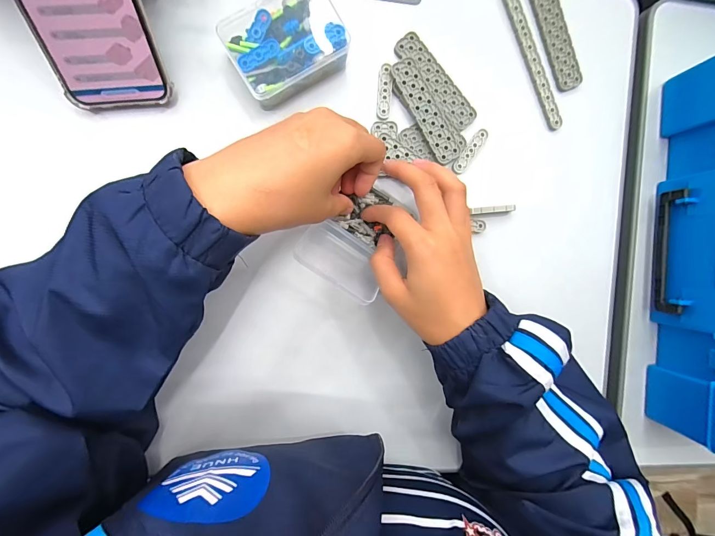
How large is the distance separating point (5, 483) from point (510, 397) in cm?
28.5

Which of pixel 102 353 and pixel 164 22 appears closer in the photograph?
pixel 102 353

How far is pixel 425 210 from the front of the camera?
0.257 meters

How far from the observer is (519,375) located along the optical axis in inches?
9.40

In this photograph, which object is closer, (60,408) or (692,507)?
(60,408)

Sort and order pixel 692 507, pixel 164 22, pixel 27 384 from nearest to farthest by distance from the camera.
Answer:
pixel 27 384
pixel 164 22
pixel 692 507

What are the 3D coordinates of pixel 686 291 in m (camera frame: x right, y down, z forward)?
(0.311, 0.023, 0.323)

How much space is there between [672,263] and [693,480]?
50.74 inches

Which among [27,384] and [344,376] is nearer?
[27,384]

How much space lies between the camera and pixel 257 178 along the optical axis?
0.610ft

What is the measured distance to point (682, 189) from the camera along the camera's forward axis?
1.063ft

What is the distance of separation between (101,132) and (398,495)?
37.1cm

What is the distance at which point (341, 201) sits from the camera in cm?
25.9

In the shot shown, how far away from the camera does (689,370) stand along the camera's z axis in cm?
32.1

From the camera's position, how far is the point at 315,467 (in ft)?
0.735

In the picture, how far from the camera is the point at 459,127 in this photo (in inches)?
12.79

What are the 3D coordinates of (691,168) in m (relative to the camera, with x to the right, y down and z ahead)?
(0.322, -0.095, 0.330)

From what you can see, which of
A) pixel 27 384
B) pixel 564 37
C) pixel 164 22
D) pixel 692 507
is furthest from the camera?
pixel 692 507

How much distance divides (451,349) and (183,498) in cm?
18.4

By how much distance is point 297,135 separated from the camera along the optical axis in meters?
0.202

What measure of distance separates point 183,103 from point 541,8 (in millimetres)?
345

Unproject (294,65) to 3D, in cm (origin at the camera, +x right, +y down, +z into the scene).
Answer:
(-5.1, -16.6, 28.1)

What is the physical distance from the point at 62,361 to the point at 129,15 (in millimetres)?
244
